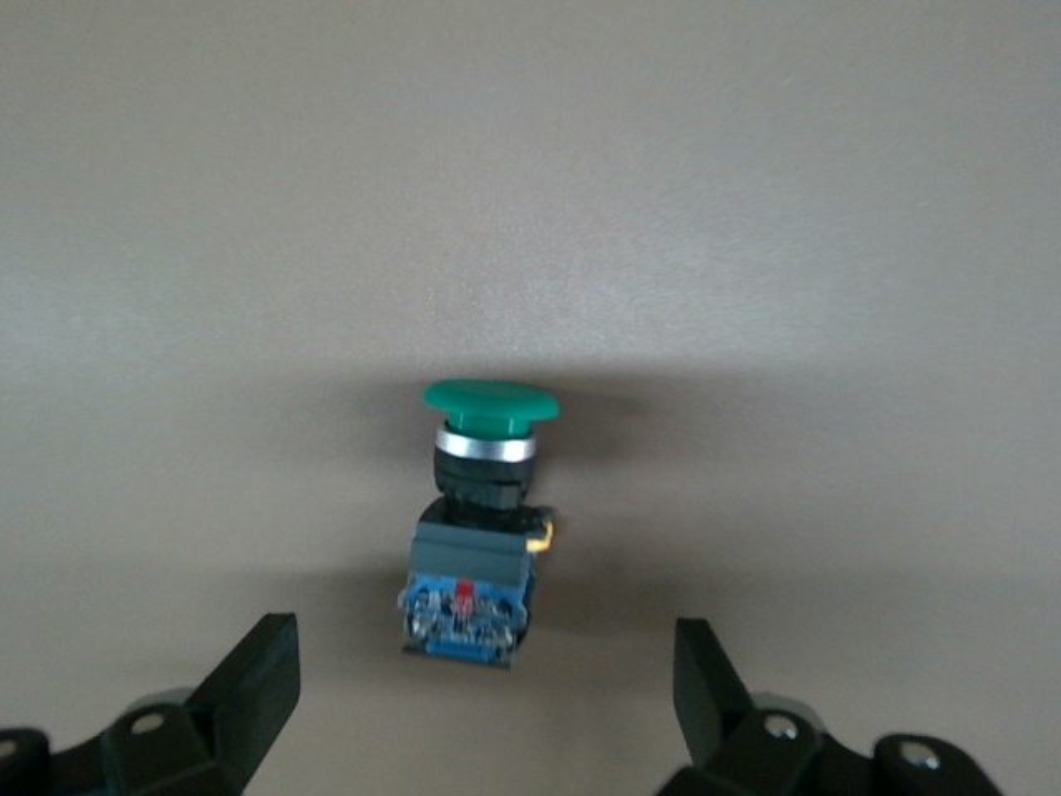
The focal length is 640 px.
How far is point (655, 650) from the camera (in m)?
0.202
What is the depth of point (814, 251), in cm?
18.9
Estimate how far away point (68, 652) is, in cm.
22.1
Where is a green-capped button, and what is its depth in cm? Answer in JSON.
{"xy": [488, 410], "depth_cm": 17.0}
